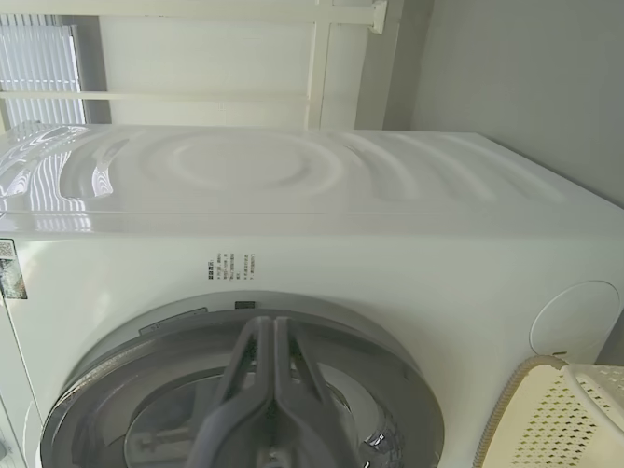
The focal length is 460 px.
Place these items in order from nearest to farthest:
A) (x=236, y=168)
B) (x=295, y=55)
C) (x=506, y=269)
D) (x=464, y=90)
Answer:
(x=506, y=269), (x=236, y=168), (x=464, y=90), (x=295, y=55)

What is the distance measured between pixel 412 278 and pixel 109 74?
36.42 inches

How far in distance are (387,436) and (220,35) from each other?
918 mm

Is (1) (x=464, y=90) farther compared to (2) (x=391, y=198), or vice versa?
(1) (x=464, y=90)

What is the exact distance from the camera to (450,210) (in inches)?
19.49

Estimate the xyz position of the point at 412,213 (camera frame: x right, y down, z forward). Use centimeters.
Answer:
(10.1, -2.1, 48.3)

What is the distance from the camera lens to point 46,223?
15.54 inches

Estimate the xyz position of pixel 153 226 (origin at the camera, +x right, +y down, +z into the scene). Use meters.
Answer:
(-0.148, -0.007, 0.411)

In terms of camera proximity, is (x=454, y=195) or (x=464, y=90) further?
(x=464, y=90)

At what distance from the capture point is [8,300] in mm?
402

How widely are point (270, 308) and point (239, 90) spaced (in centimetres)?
81.4

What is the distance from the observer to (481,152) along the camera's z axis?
0.689 meters

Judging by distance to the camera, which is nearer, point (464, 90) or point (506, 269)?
point (506, 269)

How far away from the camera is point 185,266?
413 millimetres

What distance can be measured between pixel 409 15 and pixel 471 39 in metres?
0.175

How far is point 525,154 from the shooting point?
2.396 ft

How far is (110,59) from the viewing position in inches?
40.71

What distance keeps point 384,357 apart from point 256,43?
86.9cm

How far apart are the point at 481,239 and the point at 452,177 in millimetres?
151

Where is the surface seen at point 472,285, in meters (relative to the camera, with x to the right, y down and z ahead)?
(0.158, 0.053, 0.477)

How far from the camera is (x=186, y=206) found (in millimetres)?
451

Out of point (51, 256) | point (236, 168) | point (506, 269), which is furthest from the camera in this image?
point (236, 168)

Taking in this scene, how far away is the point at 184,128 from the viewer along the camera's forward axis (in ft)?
2.246
